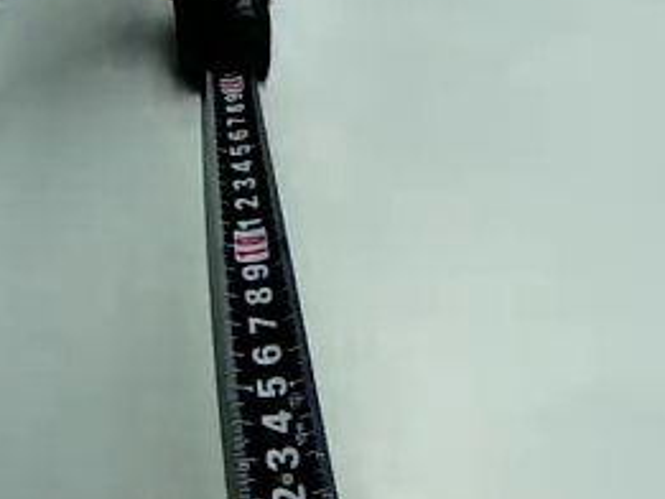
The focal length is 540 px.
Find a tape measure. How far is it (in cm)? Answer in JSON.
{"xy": [278, 469], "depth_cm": 12.6}
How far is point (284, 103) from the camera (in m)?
0.242
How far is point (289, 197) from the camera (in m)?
0.204
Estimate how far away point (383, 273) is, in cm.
18.1
